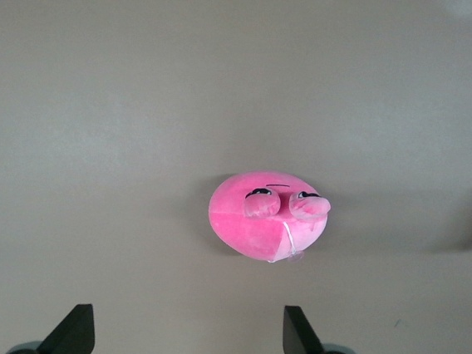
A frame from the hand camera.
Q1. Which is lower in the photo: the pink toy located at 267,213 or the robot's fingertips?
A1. the robot's fingertips

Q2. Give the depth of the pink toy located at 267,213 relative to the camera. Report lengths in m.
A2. 0.426 m

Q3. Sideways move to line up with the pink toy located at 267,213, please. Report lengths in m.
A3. 0.088 m right

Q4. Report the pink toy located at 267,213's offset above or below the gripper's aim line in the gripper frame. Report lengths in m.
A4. 0.025 m up

